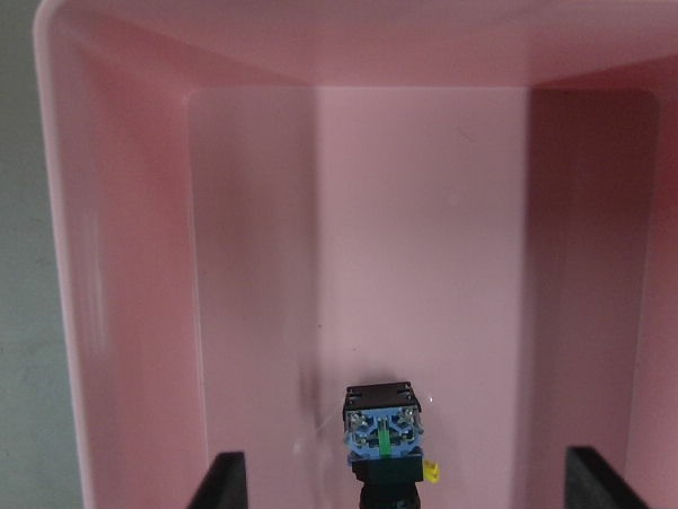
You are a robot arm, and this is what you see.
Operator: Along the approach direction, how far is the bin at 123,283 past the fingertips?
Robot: 0.022 m
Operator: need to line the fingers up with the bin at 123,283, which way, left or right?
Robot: Left
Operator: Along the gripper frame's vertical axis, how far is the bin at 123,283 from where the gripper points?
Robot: Up 0.052 m
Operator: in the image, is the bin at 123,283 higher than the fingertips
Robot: Yes
